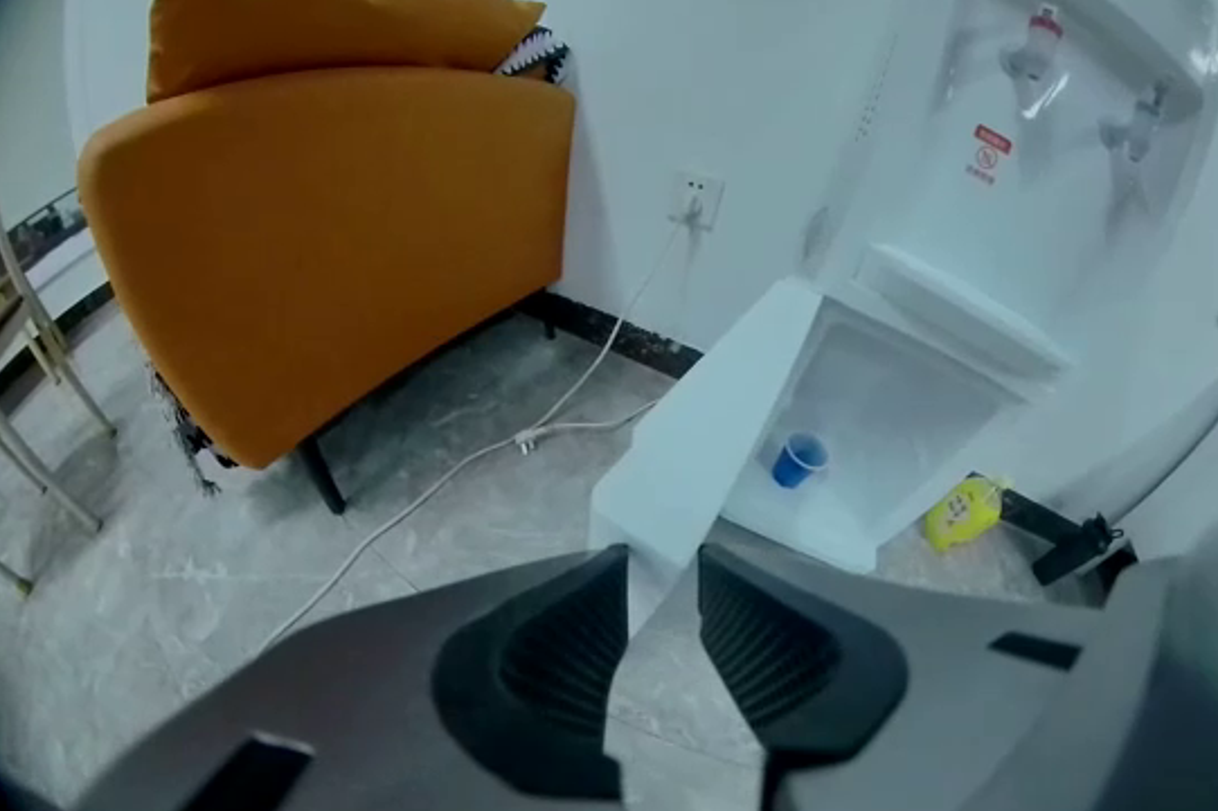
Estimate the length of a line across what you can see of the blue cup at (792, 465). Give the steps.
Real size ≈ 8.9 cm
Edges: (776, 482), (818, 440)
Size in the image = sqrt((818 - 776)^2 + (482 - 440)^2) = 59 px
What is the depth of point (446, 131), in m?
0.331
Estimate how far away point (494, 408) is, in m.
0.599
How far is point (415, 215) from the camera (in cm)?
35.1
